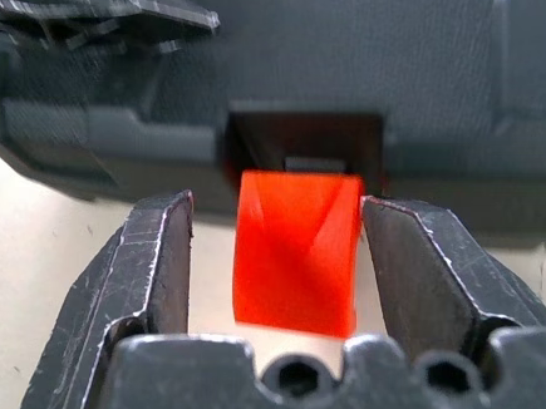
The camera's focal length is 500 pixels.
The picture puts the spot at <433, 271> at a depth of 75 mm.
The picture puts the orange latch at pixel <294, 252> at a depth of 115 mm.
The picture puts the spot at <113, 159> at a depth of 134 mm.
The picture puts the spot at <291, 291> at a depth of 115 mm.
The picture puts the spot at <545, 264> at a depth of 141 mm.
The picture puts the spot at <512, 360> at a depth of 59 mm.
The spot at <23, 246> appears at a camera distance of 183 mm.
